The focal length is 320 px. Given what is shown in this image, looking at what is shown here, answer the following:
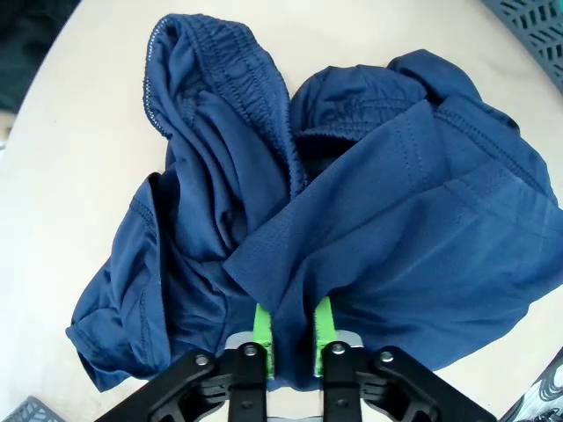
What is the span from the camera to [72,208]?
206 mm

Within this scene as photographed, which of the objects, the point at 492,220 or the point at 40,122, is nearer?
the point at 492,220

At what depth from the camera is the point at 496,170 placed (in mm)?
120

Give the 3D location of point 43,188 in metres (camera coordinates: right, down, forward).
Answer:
(-0.190, -0.021, 0.203)

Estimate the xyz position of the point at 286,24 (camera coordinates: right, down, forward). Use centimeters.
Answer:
(0.2, -12.5, 18.4)

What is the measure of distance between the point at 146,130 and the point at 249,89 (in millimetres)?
93

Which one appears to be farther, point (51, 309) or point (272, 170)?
point (51, 309)

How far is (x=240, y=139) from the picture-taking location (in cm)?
13.6

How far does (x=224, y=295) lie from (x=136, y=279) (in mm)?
60

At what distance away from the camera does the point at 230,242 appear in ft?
0.447

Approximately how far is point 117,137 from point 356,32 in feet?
0.584

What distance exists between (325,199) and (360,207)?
1.5cm

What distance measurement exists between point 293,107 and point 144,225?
0.102m

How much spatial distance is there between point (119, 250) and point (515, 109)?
11.76 inches

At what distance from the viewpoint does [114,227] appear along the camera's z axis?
0.686ft

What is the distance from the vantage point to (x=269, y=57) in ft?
0.469

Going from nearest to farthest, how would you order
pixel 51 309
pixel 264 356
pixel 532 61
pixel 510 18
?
pixel 264 356 → pixel 510 18 → pixel 532 61 → pixel 51 309

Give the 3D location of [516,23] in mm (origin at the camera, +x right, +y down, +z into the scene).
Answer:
(180, -147, 163)

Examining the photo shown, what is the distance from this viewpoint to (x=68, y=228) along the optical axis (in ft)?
0.686

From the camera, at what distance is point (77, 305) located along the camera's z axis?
0.215m

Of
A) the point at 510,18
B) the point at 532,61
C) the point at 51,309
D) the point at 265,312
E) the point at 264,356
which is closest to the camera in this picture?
the point at 264,356

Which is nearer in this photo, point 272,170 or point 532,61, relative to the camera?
point 272,170

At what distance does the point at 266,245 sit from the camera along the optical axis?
12.3 centimetres
